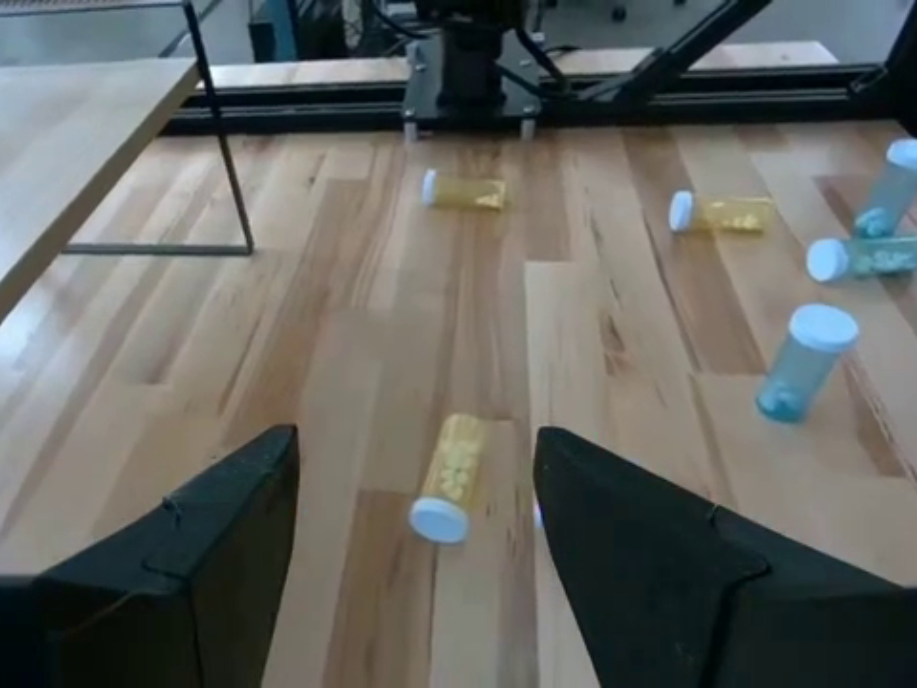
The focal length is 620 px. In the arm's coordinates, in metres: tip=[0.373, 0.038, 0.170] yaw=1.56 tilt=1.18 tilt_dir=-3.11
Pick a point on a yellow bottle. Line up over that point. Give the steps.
Yellow bottle: pixel (438, 509)
Going straight down, the gripper lands: below the image
Gap right in the image ≈ 0.003 m
Gap up in the image ≈ 0.089 m
Image right, in the arm's axes = (cos(yaw), sin(yaw)) = (cos(1.56), sin(1.56)) = (0.011, 1.000)
Image up, in the arm's axes = (-sin(yaw), cos(yaw)) = (-1.000, 0.011)
Move = gap right × image right + gap up × image up = 0.003 × (0.011, 1.000) + 0.089 × (-1.000, 0.011) = (-0.089, 0.004) m
New position = tip + move = (0.373, 0.038) + (-0.089, 0.004) = (0.284, 0.042) m
Length of the move = √((-0.089)² + 0.004²) = 0.089 m
Lined up to begin with (within 0.02 m)? 0.089 ≥ 0.02, so no
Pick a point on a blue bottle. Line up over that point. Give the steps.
Blue bottle: pixel (824, 331)
Going straight down, the gripper lands: below the image
Gap right in the image ≈ 0.184 m
Gap up in the image ≈ 0.144 m
Image right, in the arm's axes = (cos(yaw), sin(yaw)) = (cos(1.56), sin(1.56)) = (0.011, 1.000)
Image up, in the arm's axes = (-sin(yaw), cos(yaw)) = (-1.000, 0.011)
Move = gap right × image right + gap up × image up = 0.184 × (0.011, 1.000) + 0.144 × (-1.000, 0.011) = (-0.142, 0.186) m
New position = tip + move = (0.373, 0.038) + (-0.142, 0.186) = (0.231, 0.224) m
Length of the move = √((-0.142)² + 0.186²) = 0.234 m
Lined up to begin with (within 0.02 m)? 0.234 ≥ 0.02, so no
